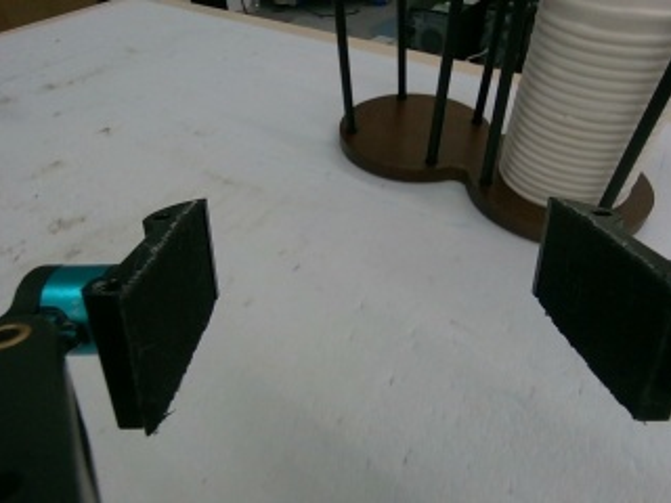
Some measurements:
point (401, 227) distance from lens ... 26.2 cm
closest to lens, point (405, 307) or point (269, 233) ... point (405, 307)
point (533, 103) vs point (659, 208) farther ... point (659, 208)
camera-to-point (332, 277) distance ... 23.6 cm
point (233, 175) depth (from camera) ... 30.6 cm
